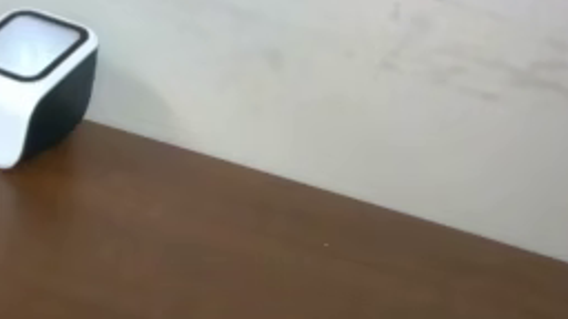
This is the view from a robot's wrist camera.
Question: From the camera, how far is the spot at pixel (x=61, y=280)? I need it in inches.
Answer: 16.0

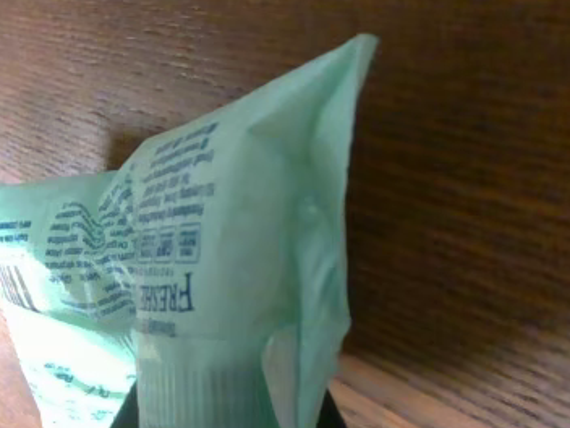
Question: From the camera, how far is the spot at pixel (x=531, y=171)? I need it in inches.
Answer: 3.1

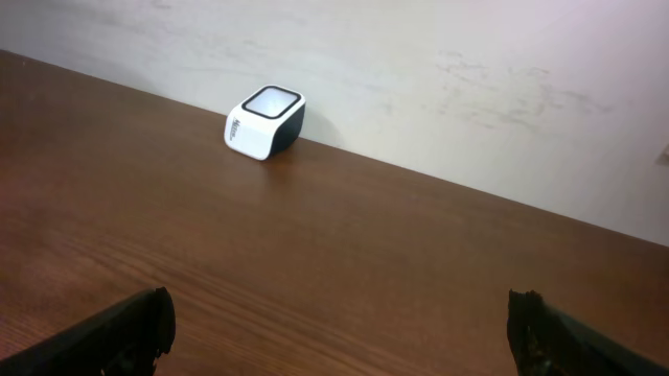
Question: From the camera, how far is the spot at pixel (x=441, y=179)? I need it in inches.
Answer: 24.0

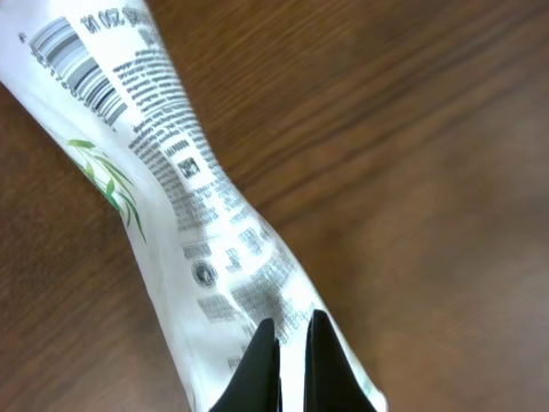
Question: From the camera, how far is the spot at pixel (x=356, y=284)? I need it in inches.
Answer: 6.0

